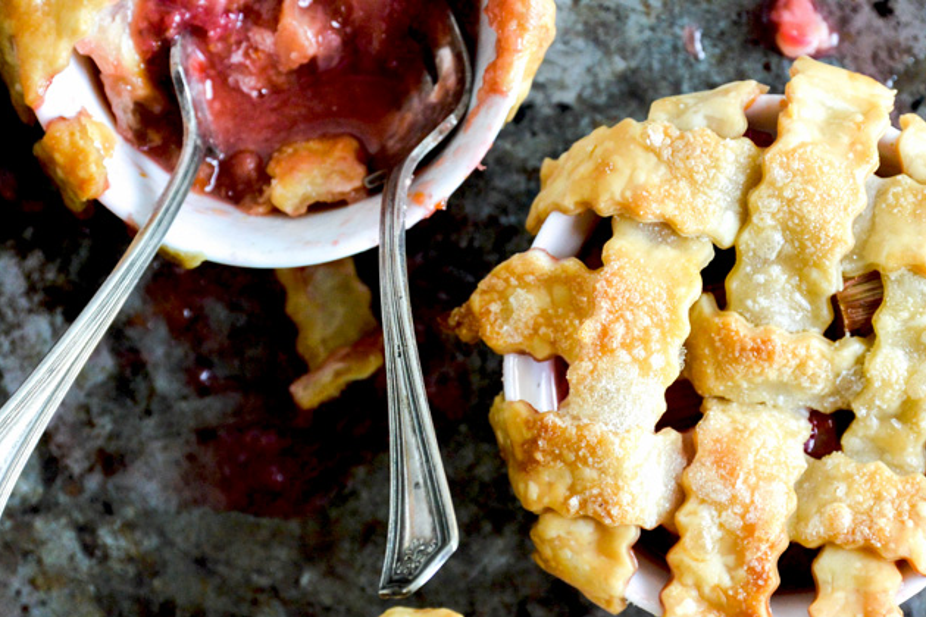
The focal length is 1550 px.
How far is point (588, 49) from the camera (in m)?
0.36
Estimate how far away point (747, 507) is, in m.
0.29
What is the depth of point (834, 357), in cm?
29.5
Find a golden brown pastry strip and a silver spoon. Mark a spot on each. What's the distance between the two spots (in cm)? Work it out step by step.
Golden brown pastry strip: at (809, 197), depth ≈ 29.3 cm
Silver spoon: at (402, 362), depth ≈ 30.5 cm
Difference across the image ≈ 8.4 cm
Depth difference = 30.5 - 29.3 = 1.2 cm
Total distance = √(difference across the image² + depth difference²) = √(8.4² + 1.2²) = 8.5 cm
